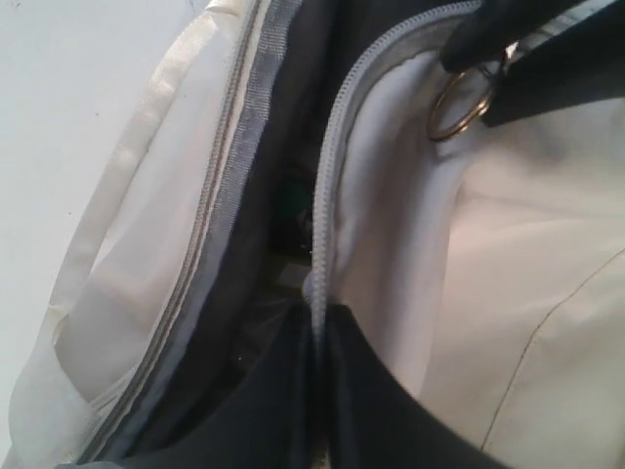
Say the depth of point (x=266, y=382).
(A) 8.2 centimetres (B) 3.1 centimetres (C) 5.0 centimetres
(A) 8.2 centimetres
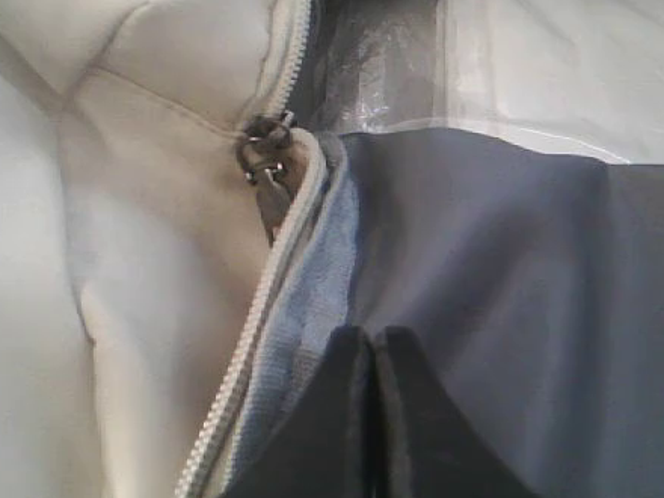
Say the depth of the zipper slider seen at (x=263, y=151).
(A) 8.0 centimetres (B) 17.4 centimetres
(B) 17.4 centimetres
